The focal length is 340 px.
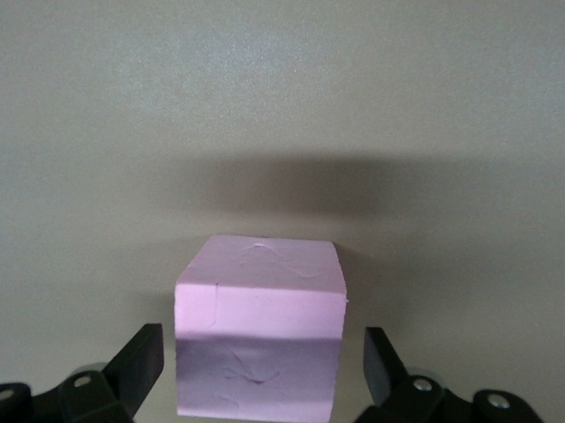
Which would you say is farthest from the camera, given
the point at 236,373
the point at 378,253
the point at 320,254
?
the point at 378,253

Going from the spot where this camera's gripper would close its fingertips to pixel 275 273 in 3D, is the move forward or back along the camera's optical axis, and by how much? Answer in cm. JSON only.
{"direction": "back", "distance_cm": 2.6}

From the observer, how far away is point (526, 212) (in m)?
0.177

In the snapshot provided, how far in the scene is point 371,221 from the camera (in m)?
0.180

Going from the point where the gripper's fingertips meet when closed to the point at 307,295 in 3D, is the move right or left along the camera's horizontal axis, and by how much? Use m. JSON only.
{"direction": "right", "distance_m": 0.019}

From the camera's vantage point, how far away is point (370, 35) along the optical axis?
6.26 inches

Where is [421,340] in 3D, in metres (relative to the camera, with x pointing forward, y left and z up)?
(0.196, -0.078, -0.072)

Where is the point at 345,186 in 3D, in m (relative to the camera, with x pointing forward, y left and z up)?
(0.176, -0.031, 0.015)

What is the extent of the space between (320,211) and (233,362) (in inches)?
3.33

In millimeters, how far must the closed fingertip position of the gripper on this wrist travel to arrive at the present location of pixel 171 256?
69

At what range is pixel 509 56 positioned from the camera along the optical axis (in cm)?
16.0

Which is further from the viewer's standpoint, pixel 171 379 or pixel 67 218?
pixel 171 379

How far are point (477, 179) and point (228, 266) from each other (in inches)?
5.18

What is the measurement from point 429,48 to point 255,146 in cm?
9.4

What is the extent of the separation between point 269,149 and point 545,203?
0.475 ft

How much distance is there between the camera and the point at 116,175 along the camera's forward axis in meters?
0.177

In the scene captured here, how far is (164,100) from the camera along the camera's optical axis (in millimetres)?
168

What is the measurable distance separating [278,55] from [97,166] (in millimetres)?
108

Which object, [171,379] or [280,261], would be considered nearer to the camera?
[280,261]

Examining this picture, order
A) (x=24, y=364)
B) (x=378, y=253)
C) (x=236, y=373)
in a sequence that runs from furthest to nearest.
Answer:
(x=24, y=364), (x=378, y=253), (x=236, y=373)

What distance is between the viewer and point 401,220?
17.9 centimetres

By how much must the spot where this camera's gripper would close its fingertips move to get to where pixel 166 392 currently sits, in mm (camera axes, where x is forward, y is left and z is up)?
(44, 62, -46)

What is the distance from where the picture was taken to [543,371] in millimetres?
199

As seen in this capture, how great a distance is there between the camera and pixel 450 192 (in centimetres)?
17.5

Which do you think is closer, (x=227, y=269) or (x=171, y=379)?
(x=227, y=269)

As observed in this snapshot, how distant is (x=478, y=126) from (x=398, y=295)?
9.7cm

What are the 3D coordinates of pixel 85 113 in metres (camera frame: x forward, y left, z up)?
(0.170, 0.100, 0.051)
